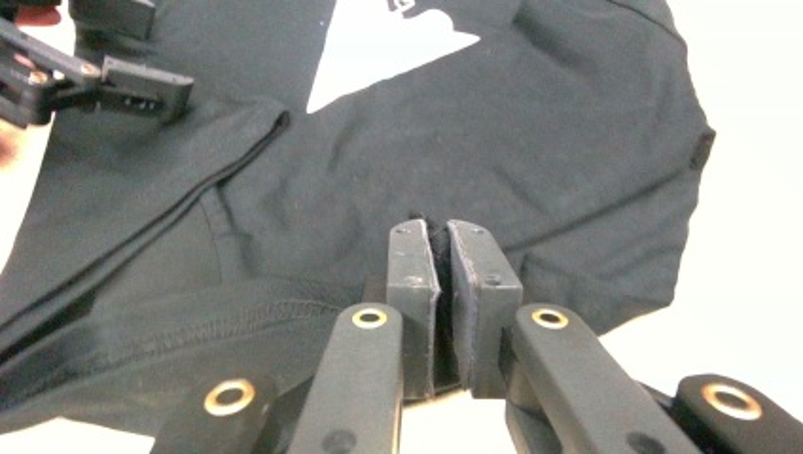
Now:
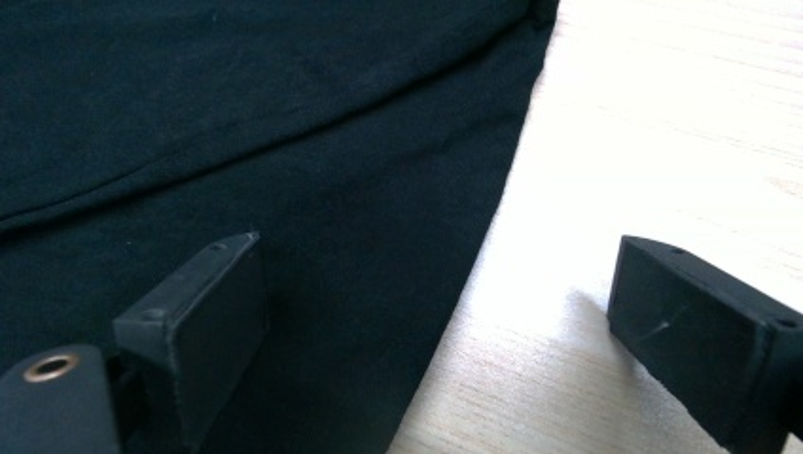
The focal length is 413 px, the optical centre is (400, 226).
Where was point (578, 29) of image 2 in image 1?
[725, 169]
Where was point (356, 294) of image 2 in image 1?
hidden
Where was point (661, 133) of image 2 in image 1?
[799, 271]
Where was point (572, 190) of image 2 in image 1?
[722, 310]
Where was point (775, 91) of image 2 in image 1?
out of view
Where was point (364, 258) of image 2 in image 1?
hidden
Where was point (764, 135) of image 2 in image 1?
out of view
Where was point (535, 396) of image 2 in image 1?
out of view
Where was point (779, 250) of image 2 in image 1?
out of view
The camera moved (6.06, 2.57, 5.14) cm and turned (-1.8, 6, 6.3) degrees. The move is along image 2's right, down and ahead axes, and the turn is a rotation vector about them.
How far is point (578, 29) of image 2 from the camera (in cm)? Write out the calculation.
In image 1: (725, 169)
Lens distortion: small
Without the rotation = (725, 169) rotated by (1.8, -6, -6.3) degrees = (654, 129)
Shift in y = 129 - 29 = 100 px
Pixels from centre = 129 - 226 = -97 px
Depth = (focal length * move down - pixels from centre * move ahead) / shift = (413 * 2.57 - (-97) * 5.14) / 100 = (1061.41 - (-498.58)) / 100 = 1559.99 / 100 = 15.6 cm
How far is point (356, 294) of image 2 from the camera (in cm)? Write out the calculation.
In image 1: hidden, so can't triangulate
Depth: about 9.8 cm
